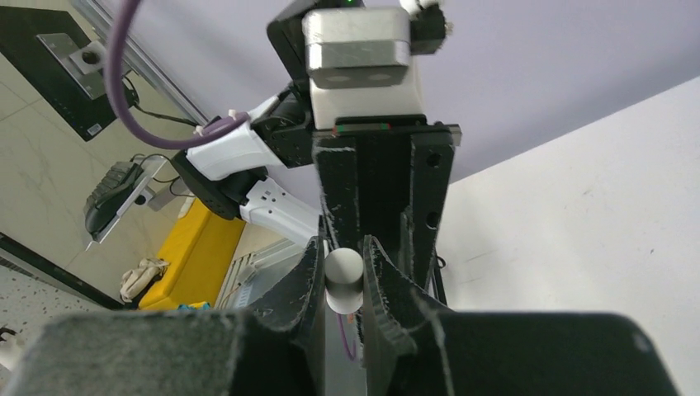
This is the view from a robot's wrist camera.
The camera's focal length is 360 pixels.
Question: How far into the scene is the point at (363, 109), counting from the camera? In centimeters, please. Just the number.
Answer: 18.7

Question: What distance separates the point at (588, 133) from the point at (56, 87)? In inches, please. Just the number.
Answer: 34.7

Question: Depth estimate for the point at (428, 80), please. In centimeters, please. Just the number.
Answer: 66.2

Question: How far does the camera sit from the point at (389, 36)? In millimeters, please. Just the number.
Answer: 139

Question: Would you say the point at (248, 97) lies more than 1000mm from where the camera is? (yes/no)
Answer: no

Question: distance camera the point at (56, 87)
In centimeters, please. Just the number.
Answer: 53.3

